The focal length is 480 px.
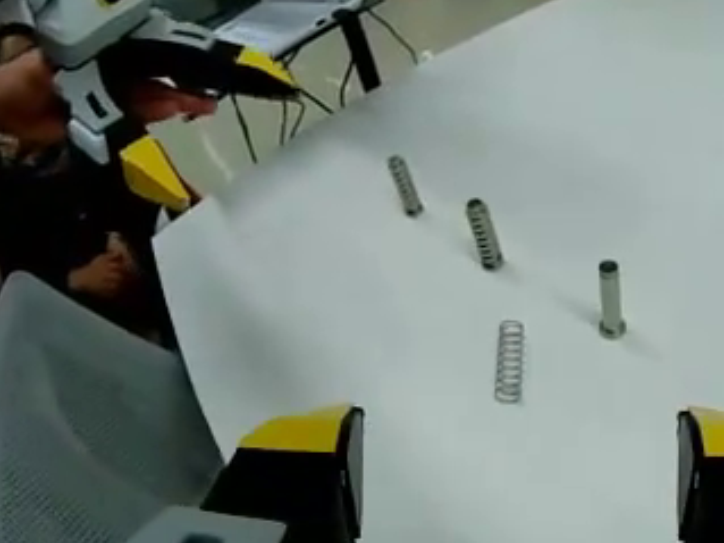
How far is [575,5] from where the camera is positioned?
70.1 cm

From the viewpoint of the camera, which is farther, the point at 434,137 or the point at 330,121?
the point at 330,121

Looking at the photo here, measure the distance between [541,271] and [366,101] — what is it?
17.06 inches

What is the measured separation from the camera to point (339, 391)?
1.060 ft

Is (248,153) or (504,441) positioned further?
(248,153)

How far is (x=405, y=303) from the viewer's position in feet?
1.17

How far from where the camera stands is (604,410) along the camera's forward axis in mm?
236

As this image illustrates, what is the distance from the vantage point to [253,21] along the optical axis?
0.68m

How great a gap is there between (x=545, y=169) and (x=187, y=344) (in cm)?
36.7

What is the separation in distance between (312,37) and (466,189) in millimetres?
283

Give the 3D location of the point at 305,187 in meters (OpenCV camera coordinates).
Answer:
(-0.066, -0.092, 0.540)

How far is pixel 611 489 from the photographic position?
0.670 feet

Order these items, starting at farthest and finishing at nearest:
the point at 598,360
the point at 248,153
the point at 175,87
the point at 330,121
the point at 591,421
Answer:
1. the point at 248,153
2. the point at 330,121
3. the point at 175,87
4. the point at 598,360
5. the point at 591,421

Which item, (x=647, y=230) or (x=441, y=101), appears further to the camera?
(x=441, y=101)

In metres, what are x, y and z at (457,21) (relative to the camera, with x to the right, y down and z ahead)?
(0.645, -1.897, 3.258)

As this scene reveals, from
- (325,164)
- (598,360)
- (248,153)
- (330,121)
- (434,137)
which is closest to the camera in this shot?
(598,360)

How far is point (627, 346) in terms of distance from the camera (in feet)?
0.83

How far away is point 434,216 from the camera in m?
0.41

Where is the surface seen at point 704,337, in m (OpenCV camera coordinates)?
(0.198, 0.046, 0.231)

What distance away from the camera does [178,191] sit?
0.759ft

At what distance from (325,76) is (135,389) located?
3258 mm

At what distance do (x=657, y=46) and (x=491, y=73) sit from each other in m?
0.23

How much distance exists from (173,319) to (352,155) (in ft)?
0.90
